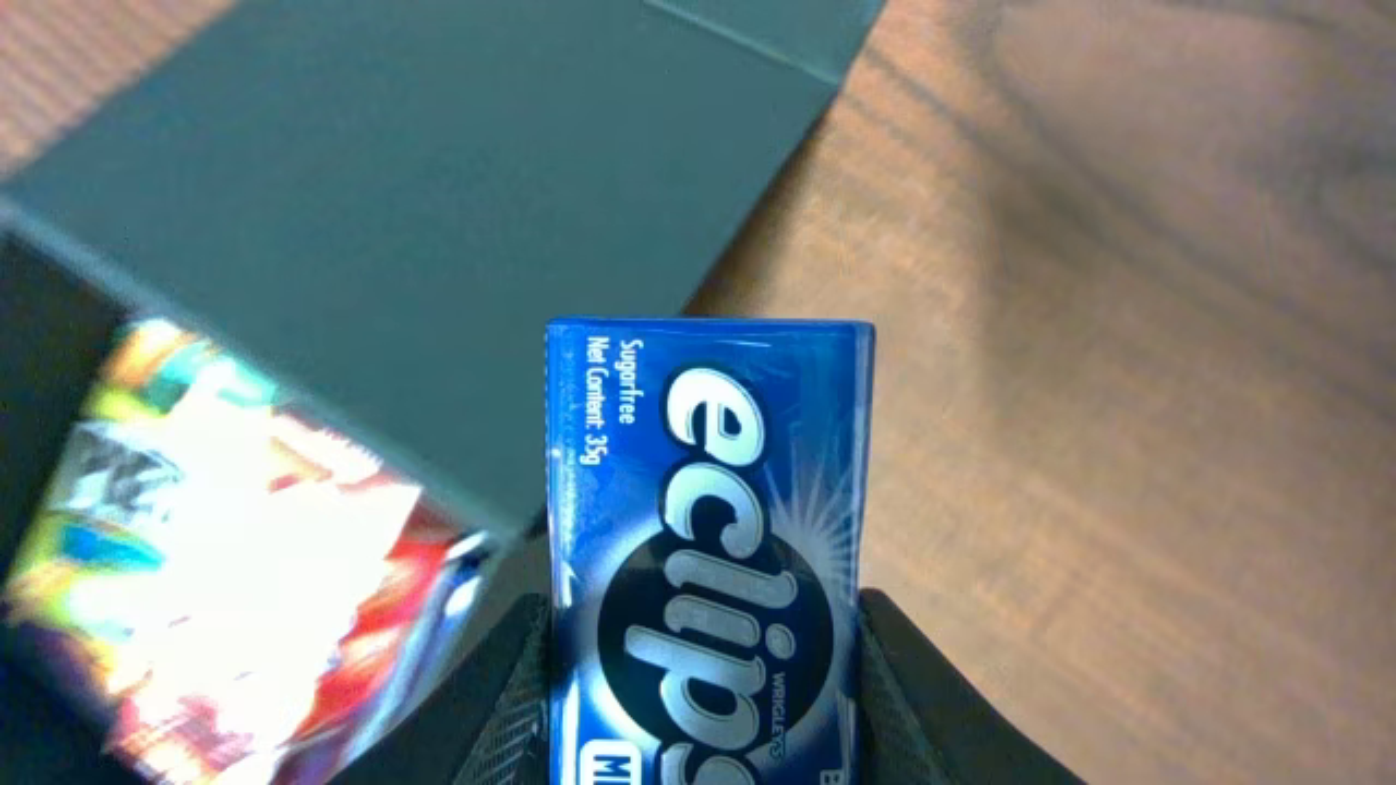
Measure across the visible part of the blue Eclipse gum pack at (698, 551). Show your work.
Real span ≈ 3.4 cm
Opposite edges: (552, 551), (856, 551)
Span in pixels = 856 - 552 = 304 px
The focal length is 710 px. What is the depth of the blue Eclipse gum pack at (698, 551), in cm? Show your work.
Depth = focal length * real span / span in pixels = 710 * 3.4 / 304 = 7.9 cm
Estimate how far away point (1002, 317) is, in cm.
22.8
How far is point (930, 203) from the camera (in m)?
0.233
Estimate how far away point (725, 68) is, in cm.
24.1
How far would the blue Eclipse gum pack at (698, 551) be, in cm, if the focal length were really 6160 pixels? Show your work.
Depth = focal length * real span / span in pixels = 6160 * 3.4 / 304 = 68.9 cm
